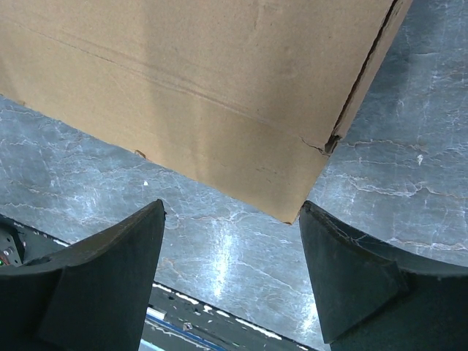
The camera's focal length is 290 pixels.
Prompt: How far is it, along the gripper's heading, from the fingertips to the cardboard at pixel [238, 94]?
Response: 2.6 cm.

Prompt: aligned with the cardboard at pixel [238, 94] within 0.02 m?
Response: No.

